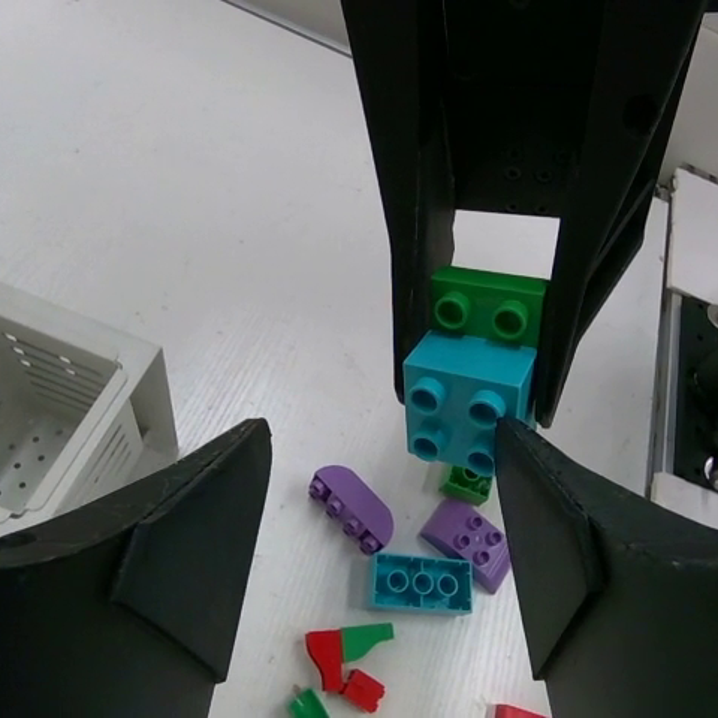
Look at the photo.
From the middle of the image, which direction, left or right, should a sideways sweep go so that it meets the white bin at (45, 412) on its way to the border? Left
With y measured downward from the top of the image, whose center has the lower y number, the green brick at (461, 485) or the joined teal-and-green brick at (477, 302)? The joined teal-and-green brick
